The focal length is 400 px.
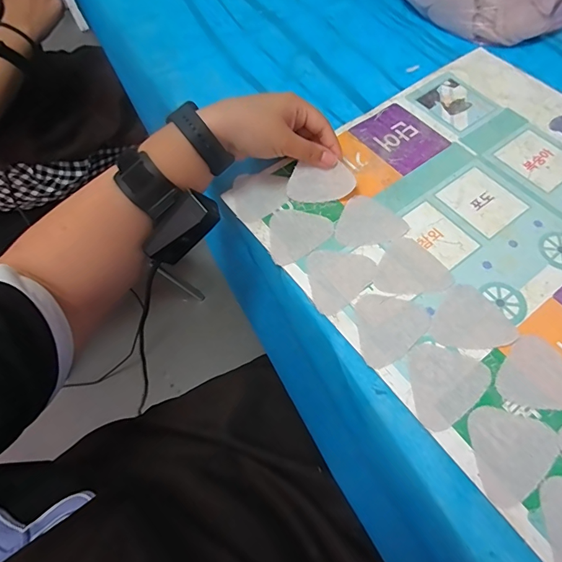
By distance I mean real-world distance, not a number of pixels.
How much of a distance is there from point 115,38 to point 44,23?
19.1cm

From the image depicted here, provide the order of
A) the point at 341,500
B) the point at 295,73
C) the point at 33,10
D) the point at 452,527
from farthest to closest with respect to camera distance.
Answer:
the point at 33,10
the point at 295,73
the point at 341,500
the point at 452,527

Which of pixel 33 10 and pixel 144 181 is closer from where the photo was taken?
pixel 144 181

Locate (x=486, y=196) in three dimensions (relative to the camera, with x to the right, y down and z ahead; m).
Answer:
(0.199, -0.082, 0.382)

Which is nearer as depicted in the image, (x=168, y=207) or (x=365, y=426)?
(x=365, y=426)

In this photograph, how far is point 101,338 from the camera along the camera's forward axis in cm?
102.4

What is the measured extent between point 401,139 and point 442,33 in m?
0.213

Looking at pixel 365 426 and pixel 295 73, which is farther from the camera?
pixel 295 73

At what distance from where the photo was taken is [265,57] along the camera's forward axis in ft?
1.697

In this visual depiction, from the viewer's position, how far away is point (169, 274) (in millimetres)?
1173

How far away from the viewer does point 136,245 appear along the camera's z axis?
14.28 inches

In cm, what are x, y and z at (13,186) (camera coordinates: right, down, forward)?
(-49.8, -17.8, 77.8)

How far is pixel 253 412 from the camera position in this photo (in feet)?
1.448

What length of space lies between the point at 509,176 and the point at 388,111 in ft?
0.489

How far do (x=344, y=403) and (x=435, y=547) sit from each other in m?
0.114

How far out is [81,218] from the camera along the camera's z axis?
0.347 metres

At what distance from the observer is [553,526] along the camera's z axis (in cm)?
25.2

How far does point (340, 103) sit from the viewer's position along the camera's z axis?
45.8cm

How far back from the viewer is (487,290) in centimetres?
33.4

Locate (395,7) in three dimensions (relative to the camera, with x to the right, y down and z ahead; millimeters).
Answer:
(159, -382, 550)

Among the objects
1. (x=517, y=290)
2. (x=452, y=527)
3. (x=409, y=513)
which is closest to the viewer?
(x=452, y=527)

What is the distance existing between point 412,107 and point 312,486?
16.48 inches

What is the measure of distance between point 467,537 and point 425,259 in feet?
0.680
